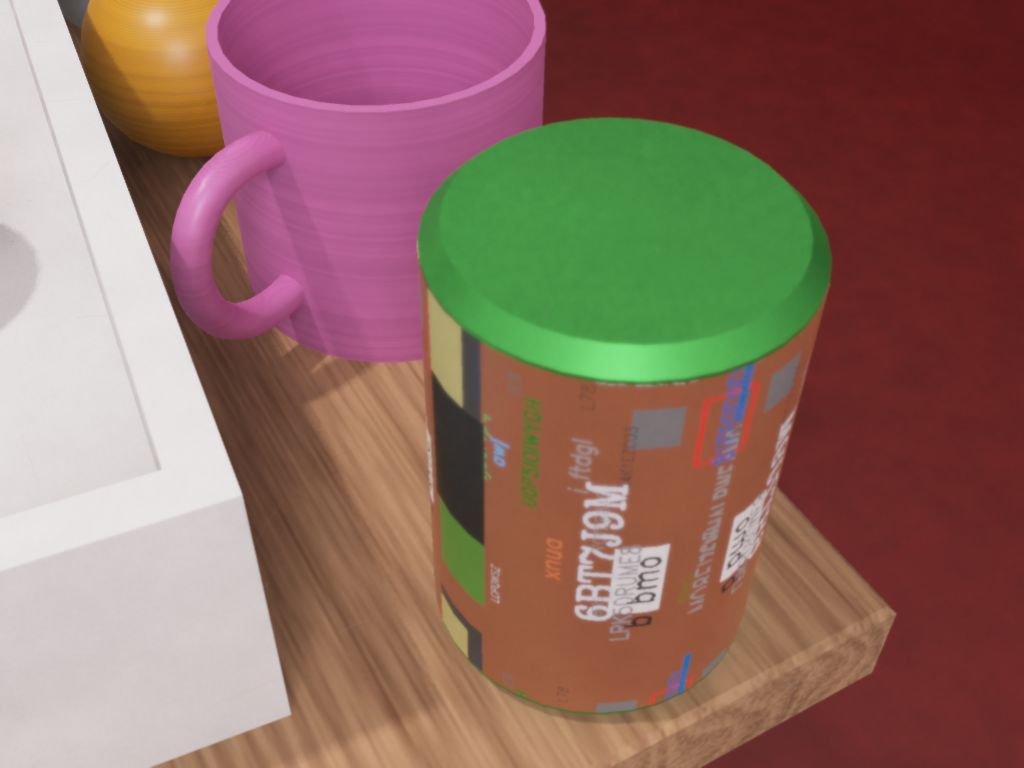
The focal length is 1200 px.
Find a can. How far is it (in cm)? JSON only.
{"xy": [609, 400], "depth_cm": 19.2}
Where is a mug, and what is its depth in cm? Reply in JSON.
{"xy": [346, 159], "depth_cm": 29.6}
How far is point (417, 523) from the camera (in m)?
0.30
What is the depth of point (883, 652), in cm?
116.5
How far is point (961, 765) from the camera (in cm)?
108.1
